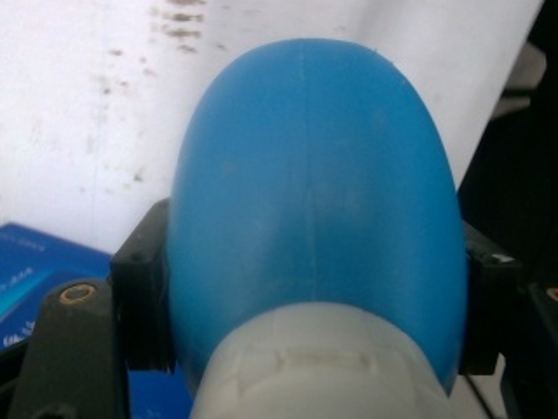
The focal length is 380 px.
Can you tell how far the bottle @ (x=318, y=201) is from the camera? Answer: Approximately 71 mm.
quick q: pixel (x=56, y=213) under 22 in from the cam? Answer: Yes.
